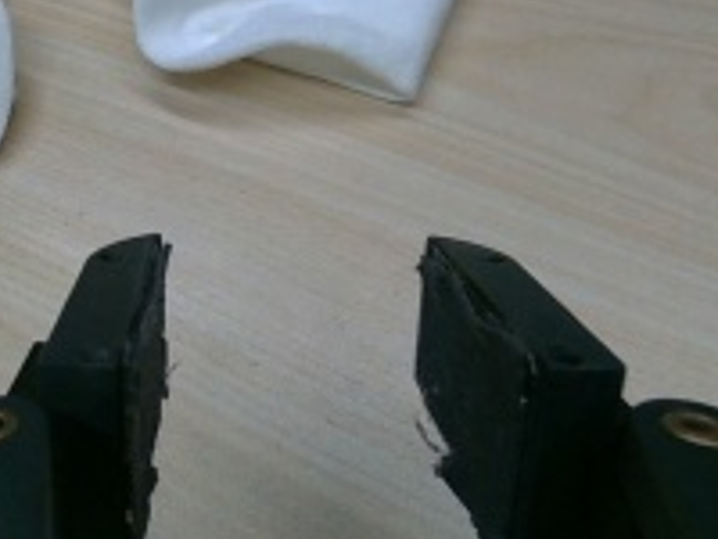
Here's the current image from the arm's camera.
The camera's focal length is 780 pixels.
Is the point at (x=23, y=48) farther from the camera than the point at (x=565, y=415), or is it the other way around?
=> The point at (x=23, y=48), it's more distant.
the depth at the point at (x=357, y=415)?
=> It's about 148 millimeters away.
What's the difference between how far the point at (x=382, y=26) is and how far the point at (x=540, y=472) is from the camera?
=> The point at (x=382, y=26) is 114 millimeters farther back.
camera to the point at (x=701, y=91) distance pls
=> 198 millimeters, roughly.
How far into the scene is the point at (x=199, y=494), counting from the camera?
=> 138 millimeters from the camera.
